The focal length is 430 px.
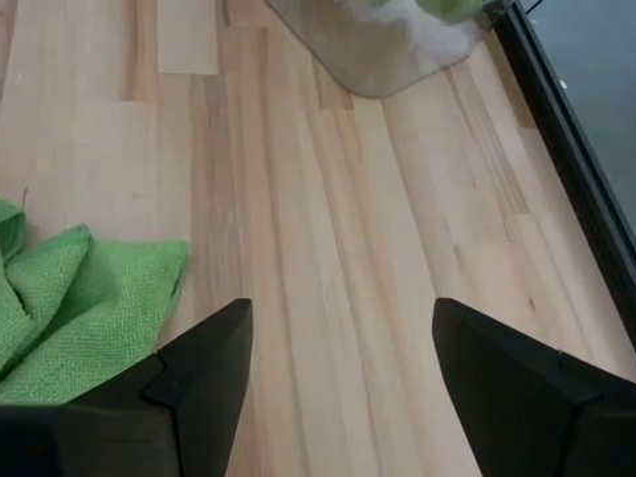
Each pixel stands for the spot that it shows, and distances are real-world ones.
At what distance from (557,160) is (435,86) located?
0.111m

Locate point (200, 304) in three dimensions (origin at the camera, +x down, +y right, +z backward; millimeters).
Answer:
(36, -64, -234)

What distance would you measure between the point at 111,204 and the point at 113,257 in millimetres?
51

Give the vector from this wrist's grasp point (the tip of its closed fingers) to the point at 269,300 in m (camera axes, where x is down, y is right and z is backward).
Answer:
(0.016, -0.036, -0.135)

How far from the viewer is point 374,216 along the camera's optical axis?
28.3cm

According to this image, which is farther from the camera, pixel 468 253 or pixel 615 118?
pixel 615 118

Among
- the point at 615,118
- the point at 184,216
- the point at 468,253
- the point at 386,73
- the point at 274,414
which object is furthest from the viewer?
the point at 615,118

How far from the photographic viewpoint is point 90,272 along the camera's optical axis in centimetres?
20.9

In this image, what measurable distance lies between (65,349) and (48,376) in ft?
0.043

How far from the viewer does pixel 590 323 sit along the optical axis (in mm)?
284

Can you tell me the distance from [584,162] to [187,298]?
29.8cm

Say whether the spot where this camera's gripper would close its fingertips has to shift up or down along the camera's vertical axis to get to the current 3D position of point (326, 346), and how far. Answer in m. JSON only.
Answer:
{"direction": "down", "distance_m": 0.041}

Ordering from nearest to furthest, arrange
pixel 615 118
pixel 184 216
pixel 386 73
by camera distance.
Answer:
pixel 184 216 → pixel 386 73 → pixel 615 118

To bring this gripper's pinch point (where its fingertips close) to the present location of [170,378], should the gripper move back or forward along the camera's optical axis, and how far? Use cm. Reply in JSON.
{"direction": "back", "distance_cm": 4.5}

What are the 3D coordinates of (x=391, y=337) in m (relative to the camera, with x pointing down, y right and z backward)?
(0.057, 0.043, -0.250)

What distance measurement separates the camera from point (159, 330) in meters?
0.213

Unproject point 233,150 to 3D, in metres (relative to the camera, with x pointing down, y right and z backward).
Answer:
(-0.058, -0.055, -0.282)

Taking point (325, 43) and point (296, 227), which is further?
point (325, 43)

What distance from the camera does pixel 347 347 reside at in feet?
0.794

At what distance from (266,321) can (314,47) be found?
0.221 m

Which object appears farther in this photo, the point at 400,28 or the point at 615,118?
the point at 615,118

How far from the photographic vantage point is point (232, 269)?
0.810 ft

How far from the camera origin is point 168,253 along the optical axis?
0.733ft

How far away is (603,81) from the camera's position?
5.733 feet

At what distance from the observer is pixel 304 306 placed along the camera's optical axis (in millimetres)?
246

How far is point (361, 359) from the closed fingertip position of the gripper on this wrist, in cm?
14.1

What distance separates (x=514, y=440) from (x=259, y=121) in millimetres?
261
